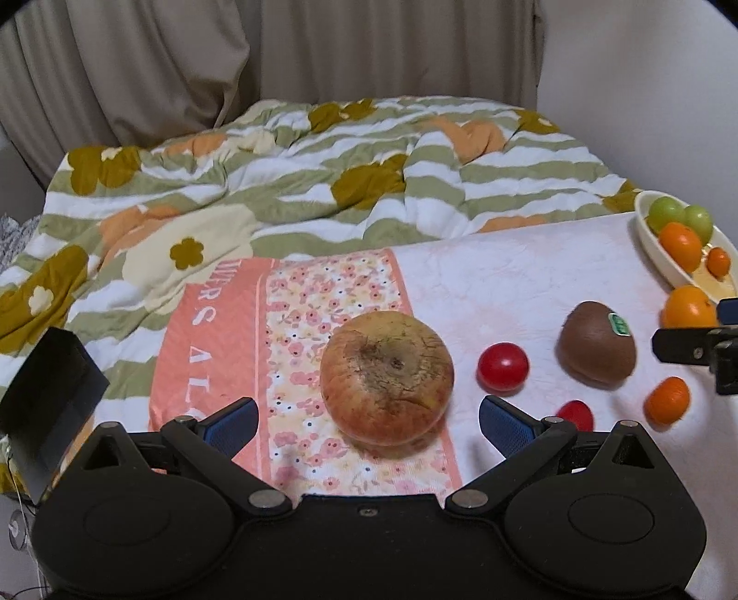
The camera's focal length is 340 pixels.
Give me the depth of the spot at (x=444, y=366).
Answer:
The spot at (x=444, y=366) sits about 17.2 centimetres away.
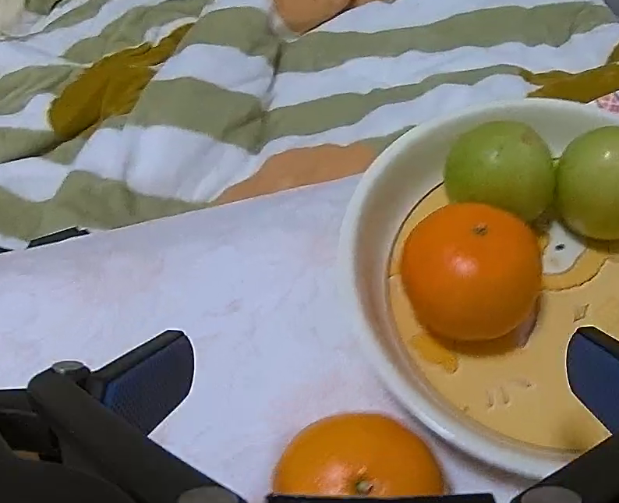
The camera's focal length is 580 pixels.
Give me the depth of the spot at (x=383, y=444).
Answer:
The spot at (x=383, y=444) sits about 18.0 centimetres away.
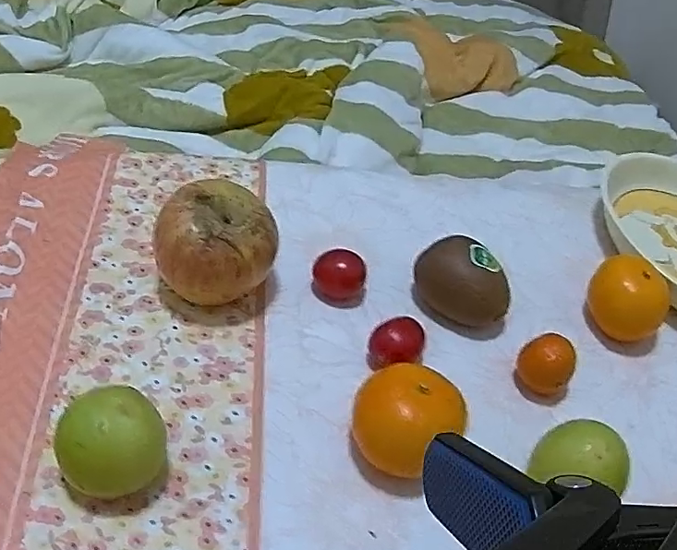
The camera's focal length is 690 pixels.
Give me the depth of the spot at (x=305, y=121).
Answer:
The spot at (x=305, y=121) sits about 84.7 centimetres away.
